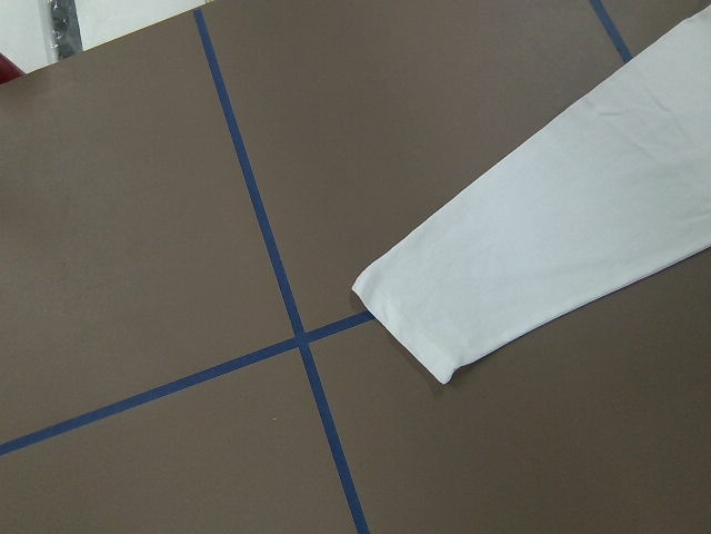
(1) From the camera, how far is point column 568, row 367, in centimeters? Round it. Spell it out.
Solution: Forty-six centimetres.
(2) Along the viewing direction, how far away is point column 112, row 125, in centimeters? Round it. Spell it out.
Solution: Fifty-seven centimetres.
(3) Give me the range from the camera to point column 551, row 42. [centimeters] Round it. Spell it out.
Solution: Fifty-four centimetres.
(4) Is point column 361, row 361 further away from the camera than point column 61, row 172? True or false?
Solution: False.
